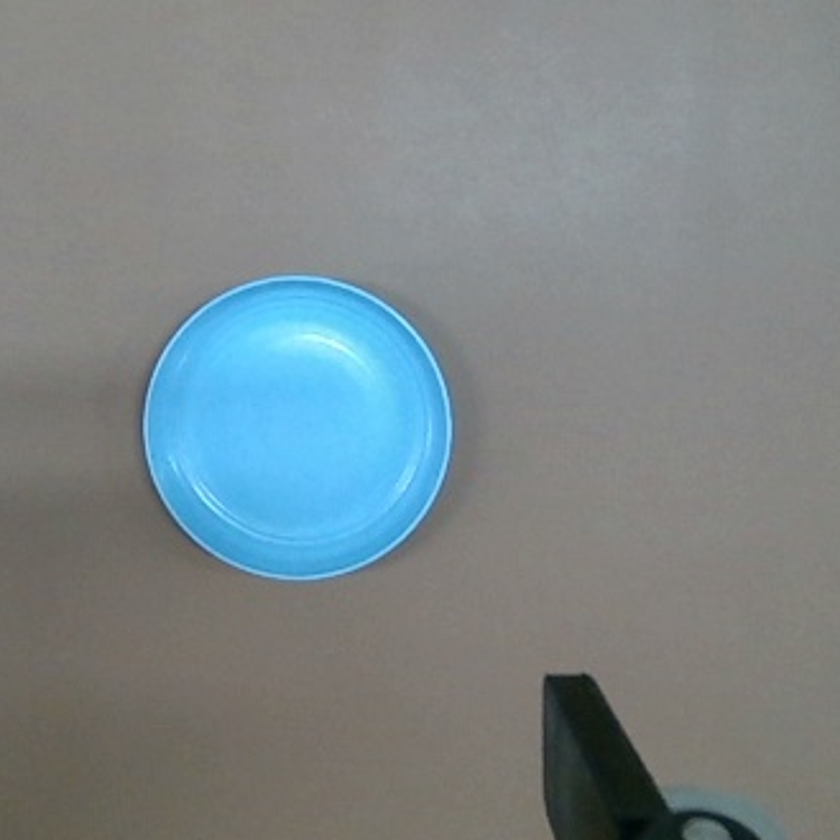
From the image, the width of the blue plate at [300, 402] is estimated at one hundred ninety-seven millimetres.
